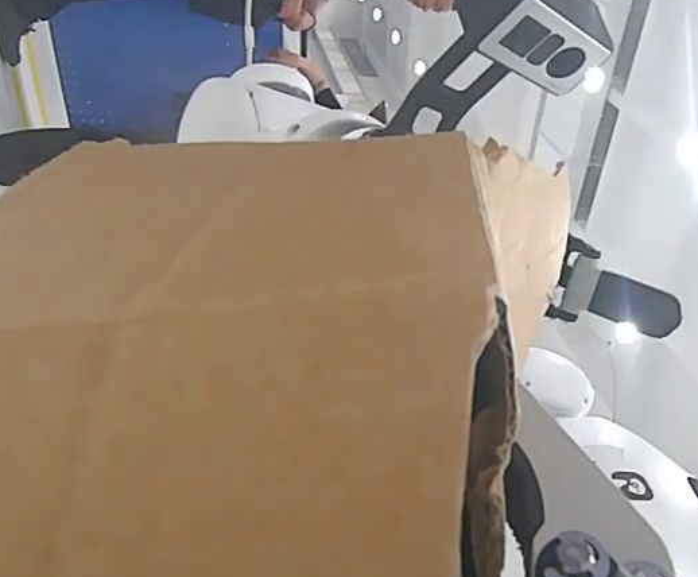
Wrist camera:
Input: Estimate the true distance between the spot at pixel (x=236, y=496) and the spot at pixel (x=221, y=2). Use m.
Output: 2.845
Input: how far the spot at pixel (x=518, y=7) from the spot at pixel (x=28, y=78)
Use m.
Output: 3.349
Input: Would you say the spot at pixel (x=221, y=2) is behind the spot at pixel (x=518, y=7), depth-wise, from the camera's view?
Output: Yes.
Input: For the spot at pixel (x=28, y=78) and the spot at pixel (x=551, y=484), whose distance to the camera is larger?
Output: spot at pixel (x=28, y=78)
